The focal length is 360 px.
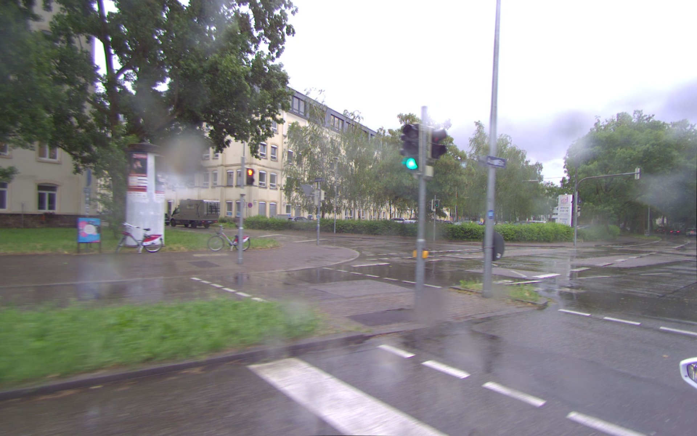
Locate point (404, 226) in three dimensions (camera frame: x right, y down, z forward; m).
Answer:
(4.79, 0.46, 31.82)

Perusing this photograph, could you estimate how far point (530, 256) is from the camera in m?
29.3

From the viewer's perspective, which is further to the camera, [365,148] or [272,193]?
[272,193]

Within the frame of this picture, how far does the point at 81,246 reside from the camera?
13.1m

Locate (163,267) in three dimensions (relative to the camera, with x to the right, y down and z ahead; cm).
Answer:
(-554, 131, 1054)

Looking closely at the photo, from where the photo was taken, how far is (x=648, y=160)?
37244 millimetres

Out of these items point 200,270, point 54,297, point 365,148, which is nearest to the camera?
point 200,270

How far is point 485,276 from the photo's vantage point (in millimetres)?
7381

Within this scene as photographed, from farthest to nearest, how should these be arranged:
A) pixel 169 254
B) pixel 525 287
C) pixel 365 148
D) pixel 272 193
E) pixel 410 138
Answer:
pixel 272 193 → pixel 365 148 → pixel 169 254 → pixel 525 287 → pixel 410 138

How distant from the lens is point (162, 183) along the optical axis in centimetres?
1479

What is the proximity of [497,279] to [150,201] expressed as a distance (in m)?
13.1

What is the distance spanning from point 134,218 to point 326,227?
22.8 meters

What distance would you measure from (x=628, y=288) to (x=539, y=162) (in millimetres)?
61108

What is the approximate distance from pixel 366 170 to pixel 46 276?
3810cm

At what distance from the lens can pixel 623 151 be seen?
38.6 metres

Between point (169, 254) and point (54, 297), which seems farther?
point (54, 297)

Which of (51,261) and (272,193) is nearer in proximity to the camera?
(51,261)

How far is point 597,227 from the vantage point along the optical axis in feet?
130

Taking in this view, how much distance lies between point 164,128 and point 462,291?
84.5 feet

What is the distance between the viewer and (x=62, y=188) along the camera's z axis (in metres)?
28.1

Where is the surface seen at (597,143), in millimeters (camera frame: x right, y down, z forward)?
(28188, -8449, 40918)

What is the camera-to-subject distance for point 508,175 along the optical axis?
1572 inches

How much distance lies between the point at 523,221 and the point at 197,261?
85.7ft
